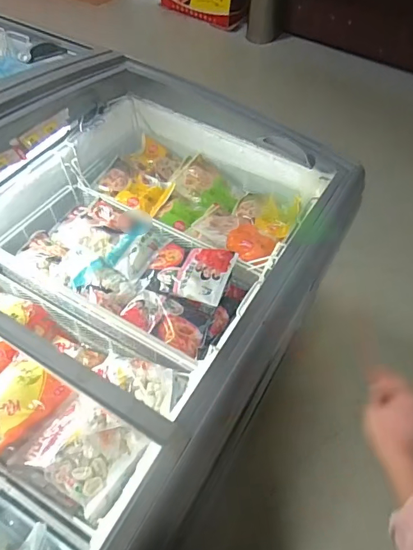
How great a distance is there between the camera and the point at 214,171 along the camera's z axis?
1.344 m

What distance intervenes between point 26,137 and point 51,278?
0.340 meters

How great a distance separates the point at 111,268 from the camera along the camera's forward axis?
1086 millimetres

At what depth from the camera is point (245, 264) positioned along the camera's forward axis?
1.103 meters

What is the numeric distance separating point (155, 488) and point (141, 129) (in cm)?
109.4

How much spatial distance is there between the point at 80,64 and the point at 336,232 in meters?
0.793

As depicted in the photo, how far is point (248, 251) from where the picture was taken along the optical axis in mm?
1141

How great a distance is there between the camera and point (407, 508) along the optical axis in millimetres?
422

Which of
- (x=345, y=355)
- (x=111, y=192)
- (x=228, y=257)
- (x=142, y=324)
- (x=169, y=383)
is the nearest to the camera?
(x=169, y=383)

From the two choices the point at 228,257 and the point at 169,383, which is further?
the point at 228,257

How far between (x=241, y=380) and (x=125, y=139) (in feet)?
3.015

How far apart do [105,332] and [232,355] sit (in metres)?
0.375

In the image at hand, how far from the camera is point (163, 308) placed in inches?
40.14

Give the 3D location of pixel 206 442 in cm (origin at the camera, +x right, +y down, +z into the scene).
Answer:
(0.0, 24.7, 64.4)

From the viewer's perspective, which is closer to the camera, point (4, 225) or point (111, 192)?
point (4, 225)

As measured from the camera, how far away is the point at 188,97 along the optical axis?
4.036 feet

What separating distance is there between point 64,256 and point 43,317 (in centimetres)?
17.5

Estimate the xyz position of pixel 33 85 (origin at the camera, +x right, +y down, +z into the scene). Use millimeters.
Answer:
(-410, -451, 1036)

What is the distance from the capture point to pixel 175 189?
1.279 meters

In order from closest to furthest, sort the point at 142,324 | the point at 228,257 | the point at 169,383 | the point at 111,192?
the point at 169,383 → the point at 142,324 → the point at 228,257 → the point at 111,192

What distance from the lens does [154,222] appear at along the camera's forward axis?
3.821ft

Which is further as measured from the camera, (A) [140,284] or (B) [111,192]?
(B) [111,192]

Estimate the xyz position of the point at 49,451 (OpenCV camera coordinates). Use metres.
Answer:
(-0.292, 0.329, 0.810)
